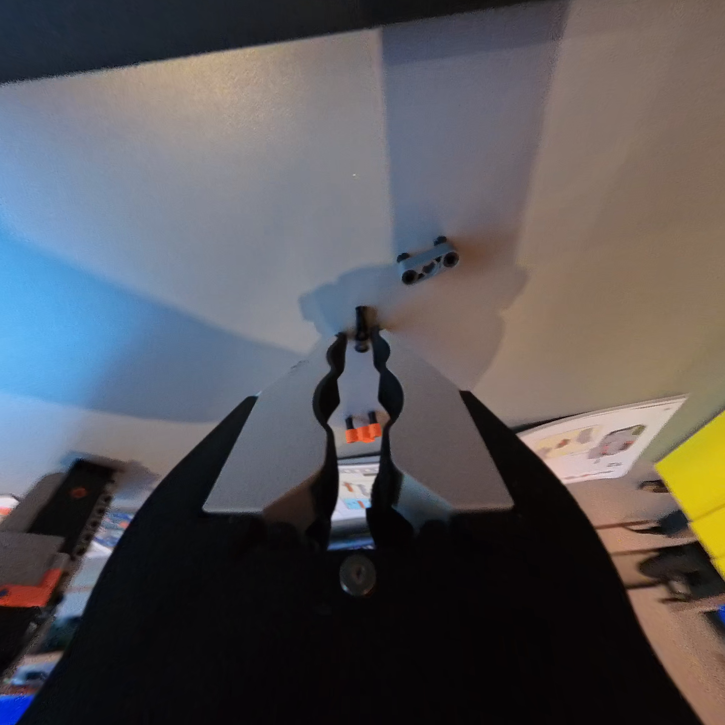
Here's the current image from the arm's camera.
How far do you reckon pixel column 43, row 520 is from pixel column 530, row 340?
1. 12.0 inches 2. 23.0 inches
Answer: 1
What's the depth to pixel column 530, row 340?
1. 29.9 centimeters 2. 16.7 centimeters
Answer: 2
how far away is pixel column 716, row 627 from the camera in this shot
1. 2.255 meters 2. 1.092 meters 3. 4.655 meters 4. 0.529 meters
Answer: 3
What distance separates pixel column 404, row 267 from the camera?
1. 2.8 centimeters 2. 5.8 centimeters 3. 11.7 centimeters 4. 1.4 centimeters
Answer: 3
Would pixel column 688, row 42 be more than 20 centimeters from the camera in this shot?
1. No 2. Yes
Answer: 1
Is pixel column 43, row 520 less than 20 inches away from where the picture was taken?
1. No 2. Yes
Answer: 2
